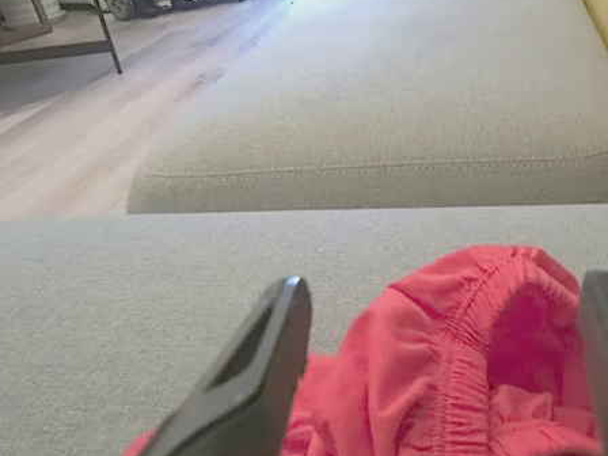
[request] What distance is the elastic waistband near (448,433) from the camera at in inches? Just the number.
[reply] 7.5
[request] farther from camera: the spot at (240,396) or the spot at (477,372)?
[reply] spot at (477,372)
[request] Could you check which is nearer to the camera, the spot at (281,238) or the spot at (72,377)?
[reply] spot at (72,377)
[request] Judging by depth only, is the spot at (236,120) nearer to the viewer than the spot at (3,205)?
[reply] yes
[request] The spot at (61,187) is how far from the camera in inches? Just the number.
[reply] 64.8
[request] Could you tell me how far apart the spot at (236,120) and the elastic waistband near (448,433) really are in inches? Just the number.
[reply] 23.9
